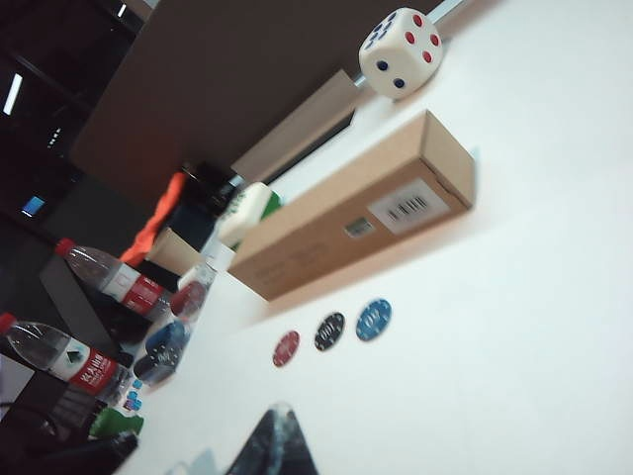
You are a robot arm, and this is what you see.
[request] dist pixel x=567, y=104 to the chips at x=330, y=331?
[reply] Roughly 27.0 centimeters.
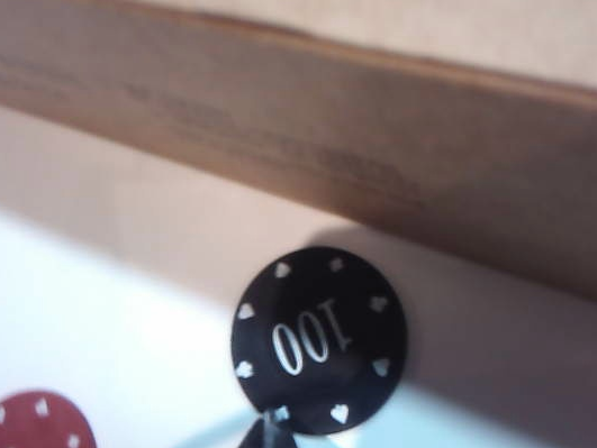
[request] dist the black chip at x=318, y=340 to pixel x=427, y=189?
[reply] Roughly 4.7 centimeters.
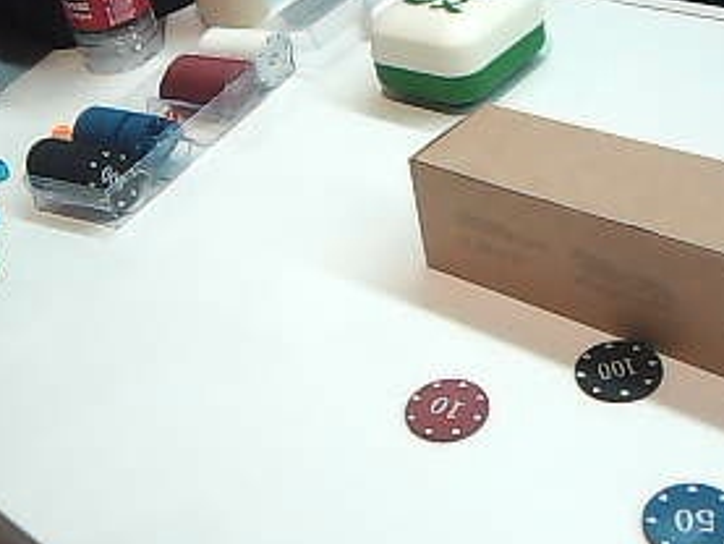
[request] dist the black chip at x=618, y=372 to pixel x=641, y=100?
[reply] Roughly 24.5 centimeters.
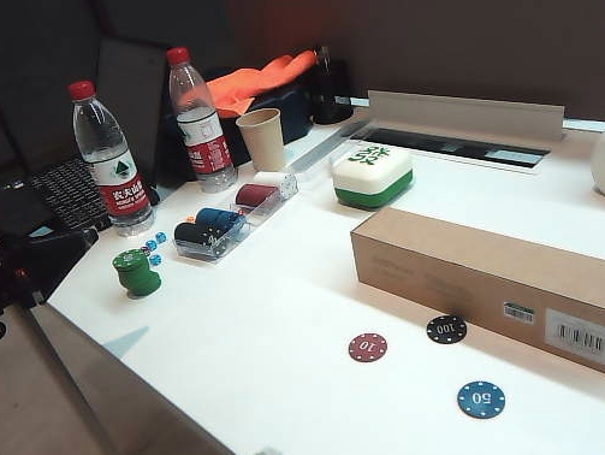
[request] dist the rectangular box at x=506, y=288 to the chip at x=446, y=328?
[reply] Roughly 7.9 centimeters.
